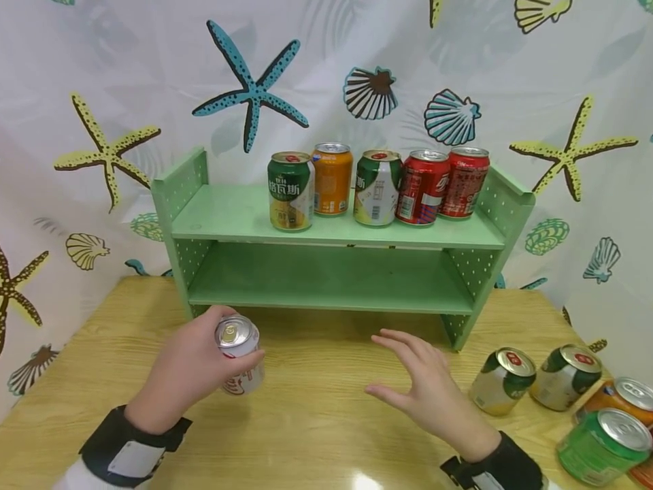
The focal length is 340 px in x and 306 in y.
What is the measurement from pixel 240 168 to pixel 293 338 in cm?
37.3

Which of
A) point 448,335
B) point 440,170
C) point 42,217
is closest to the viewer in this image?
point 440,170

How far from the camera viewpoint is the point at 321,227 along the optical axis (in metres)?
0.519

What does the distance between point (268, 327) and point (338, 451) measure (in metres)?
0.284

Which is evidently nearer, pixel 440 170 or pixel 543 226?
pixel 440 170

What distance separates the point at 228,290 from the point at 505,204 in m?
0.481

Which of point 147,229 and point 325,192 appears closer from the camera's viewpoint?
point 325,192

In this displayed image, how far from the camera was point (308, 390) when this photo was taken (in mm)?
562

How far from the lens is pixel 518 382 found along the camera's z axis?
486 millimetres

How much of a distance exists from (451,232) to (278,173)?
0.920ft

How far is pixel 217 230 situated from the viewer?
50.0 cm

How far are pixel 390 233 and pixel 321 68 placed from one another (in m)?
0.310

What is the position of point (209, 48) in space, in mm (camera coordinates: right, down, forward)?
(-178, -333, 516)

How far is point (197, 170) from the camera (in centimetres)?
60.9

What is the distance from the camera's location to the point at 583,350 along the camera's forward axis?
52.7cm

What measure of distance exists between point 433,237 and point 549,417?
370mm

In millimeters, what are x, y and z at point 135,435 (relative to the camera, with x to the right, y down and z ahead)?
(-181, 200, 318)

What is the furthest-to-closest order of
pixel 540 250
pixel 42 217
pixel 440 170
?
pixel 540 250 → pixel 42 217 → pixel 440 170

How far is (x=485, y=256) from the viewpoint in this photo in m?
0.571

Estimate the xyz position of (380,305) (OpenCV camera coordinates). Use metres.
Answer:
(0.093, 0.117, 0.598)

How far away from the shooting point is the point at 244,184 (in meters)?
0.639

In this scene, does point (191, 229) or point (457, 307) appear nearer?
point (191, 229)

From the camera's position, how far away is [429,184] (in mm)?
488
